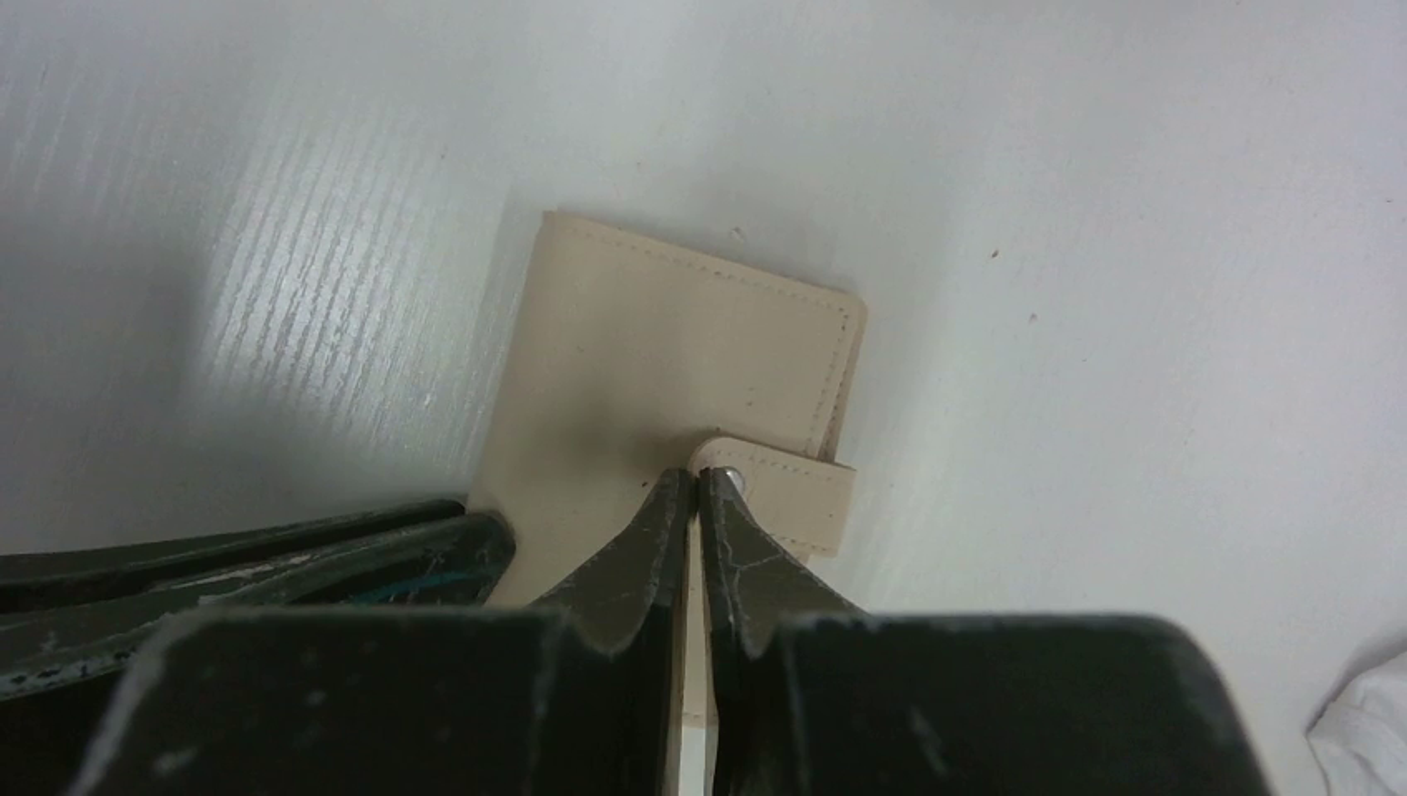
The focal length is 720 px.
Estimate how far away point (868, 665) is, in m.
0.032
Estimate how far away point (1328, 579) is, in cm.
23.1
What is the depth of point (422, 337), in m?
0.153
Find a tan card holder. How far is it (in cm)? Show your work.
Position in the image: (681, 355)
Opposite edges: (496, 399), (849, 493)
Apparent span = √((849 − 496)² + (493 − 399)²) = 365 px
Actual span ≈ 8.3 cm
Depth = focal length × actual span / apparent span = 720 × 8.3 / 365 = 16.4 cm
